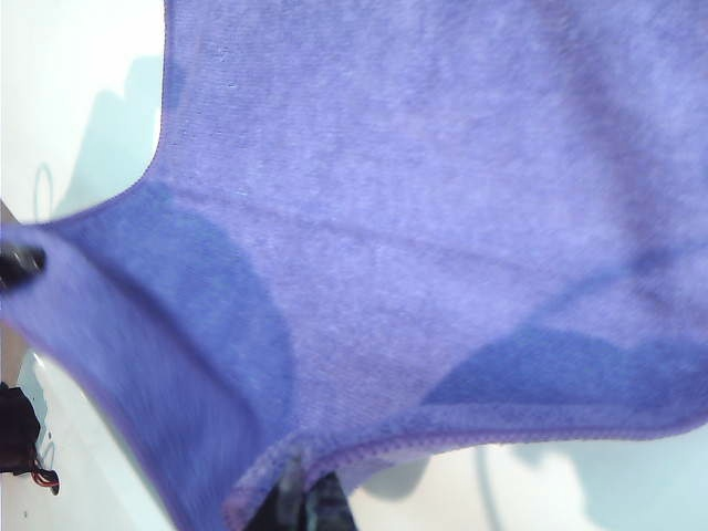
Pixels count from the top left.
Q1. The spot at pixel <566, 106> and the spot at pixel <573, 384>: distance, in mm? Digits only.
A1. 89

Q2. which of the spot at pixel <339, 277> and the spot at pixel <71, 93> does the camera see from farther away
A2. spot at pixel <71, 93>

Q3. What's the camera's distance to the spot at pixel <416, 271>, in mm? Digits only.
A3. 195

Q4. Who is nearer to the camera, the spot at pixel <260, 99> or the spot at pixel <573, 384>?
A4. spot at pixel <573, 384>

